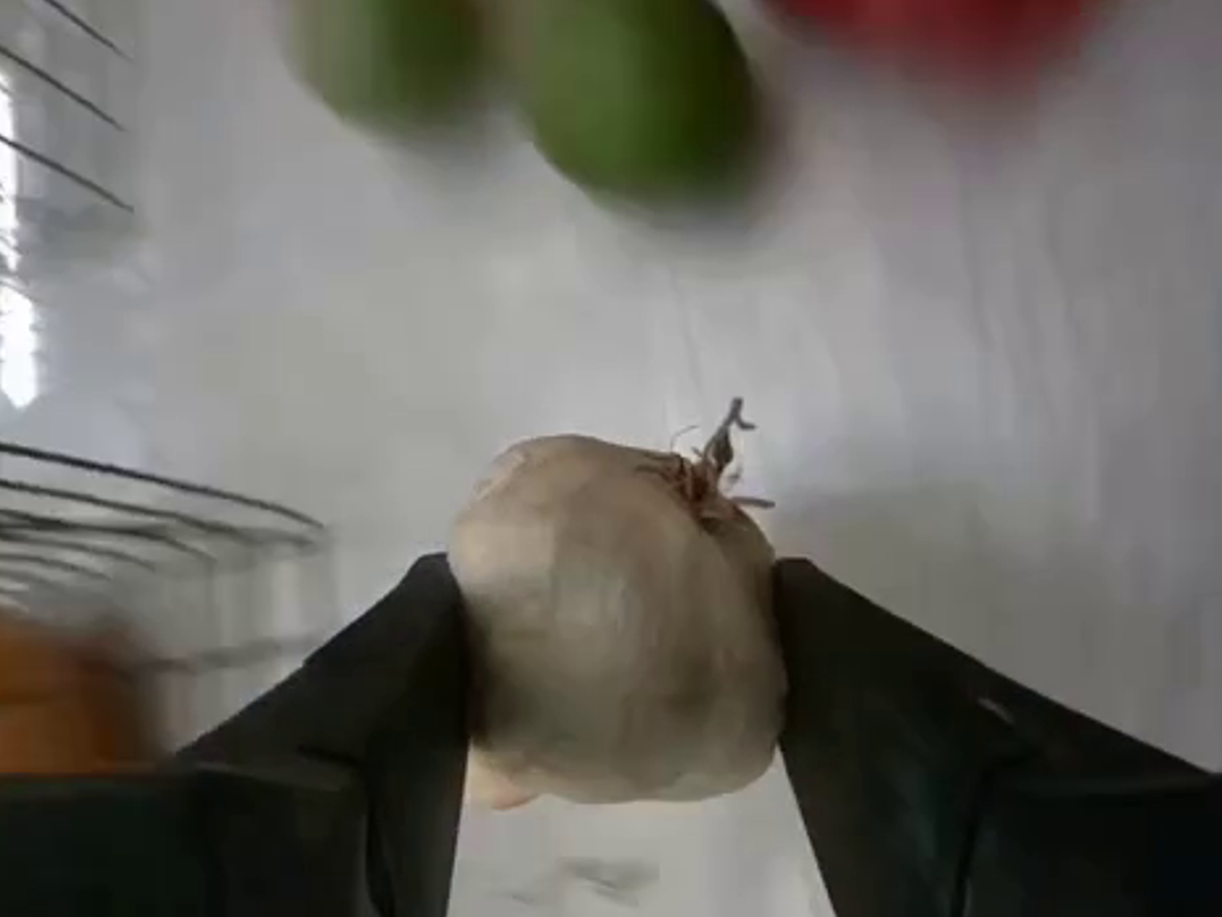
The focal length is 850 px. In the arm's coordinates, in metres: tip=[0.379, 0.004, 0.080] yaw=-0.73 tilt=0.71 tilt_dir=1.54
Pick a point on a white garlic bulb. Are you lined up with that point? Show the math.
White garlic bulb: pixel (618, 618)
Spot straight below the gripper: (620, 603)
Error right in the picture: about 0.007 m
Error up in the picture: about -0.002 m
Picture right, in the arm's axes = (cos(yaw), sin(yaw)) = (cos(-0.73), sin(-0.73)) = (0.745, -0.667)
Picture up, in the arm's axes = (-sin(yaw), cos(yaw)) = (0.667, 0.745)
Move = error right * picture right + error up * picture up = 0.007 * (0.745, -0.667) + (-0.002) * (0.667, 0.745) = (0.004, -0.006) m
Goal = tip + move = (0.379, 0.004) + (0.004, -0.006) = (0.383, -0.002) m
Length of the move = sqrt(0.004^2 + (-0.006)^2) = 0.007 m
Lined up (within 0.02 m)? 0.007 < 0.02, so yes
